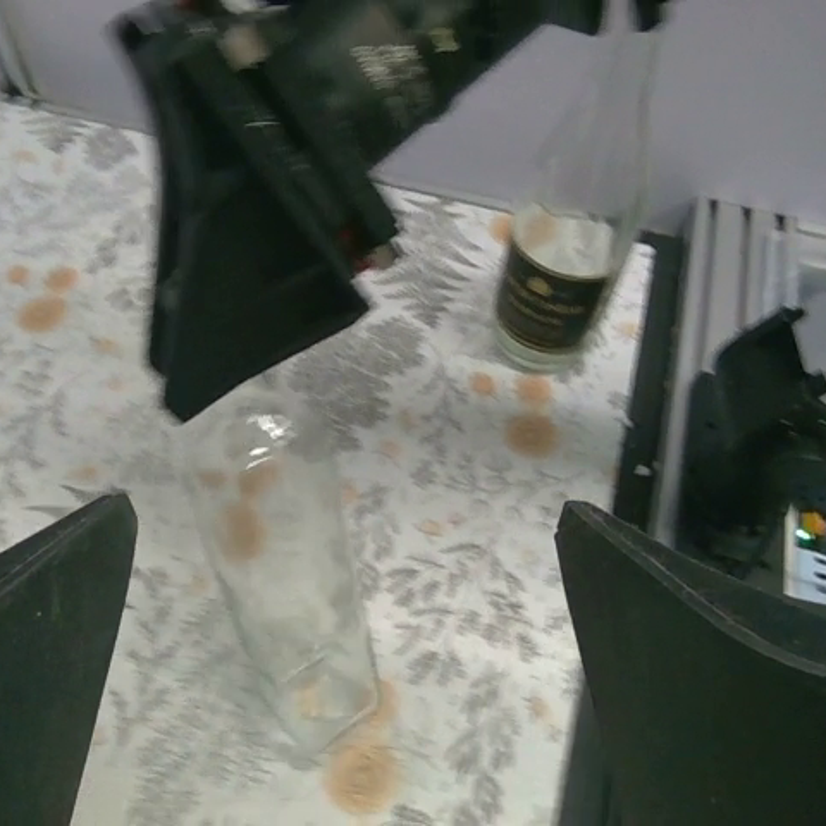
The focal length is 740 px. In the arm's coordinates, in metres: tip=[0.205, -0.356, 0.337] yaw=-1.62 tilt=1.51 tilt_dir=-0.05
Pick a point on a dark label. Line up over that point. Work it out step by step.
Dark label: at (548, 293)
Where the gripper would land: (350, 801)
Gap right in the picture ~ 0.130 m
Gap up in the picture ~ 0.293 m
Picture right, in the arm's axes = (cos(yaw), sin(yaw)) = (cos(-1.62), sin(-1.62)) = (-0.049, -0.999)
Picture up, in the arm's axes = (-sin(yaw), cos(yaw)) = (0.999, -0.049)
Move = gap right * picture right + gap up * picture up = 0.130 * (-0.049, -0.999) + 0.293 * (0.999, -0.049) = (0.286, -0.144) m
Goal = tip + move = (0.205, -0.356) + (0.286, -0.144) = (0.491, -0.500) m
Distance to move = sqrt(0.286**2 + (-0.144)**2) = 0.320 m
Already lined up (within 0.02 m)? 0.320 >= 0.02, so no
